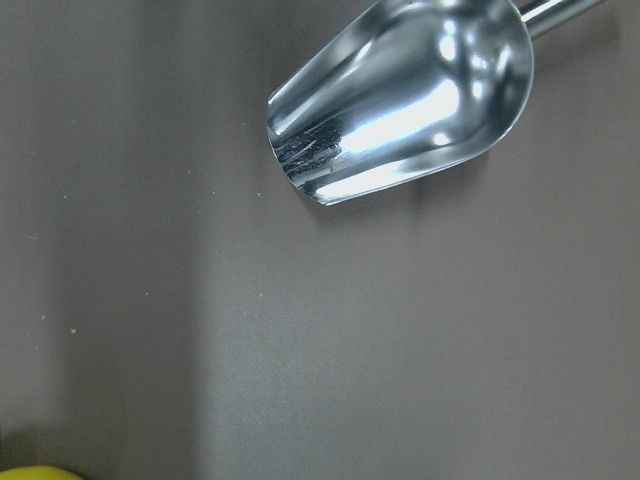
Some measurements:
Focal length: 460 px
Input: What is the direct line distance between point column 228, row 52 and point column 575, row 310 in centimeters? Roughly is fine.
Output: 28
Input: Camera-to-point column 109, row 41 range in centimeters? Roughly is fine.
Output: 27
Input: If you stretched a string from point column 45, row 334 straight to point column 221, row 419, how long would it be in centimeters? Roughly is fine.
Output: 12
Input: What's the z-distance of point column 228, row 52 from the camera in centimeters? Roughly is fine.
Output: 27
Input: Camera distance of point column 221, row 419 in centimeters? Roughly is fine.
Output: 30
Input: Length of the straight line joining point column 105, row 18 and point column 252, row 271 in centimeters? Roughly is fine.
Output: 17
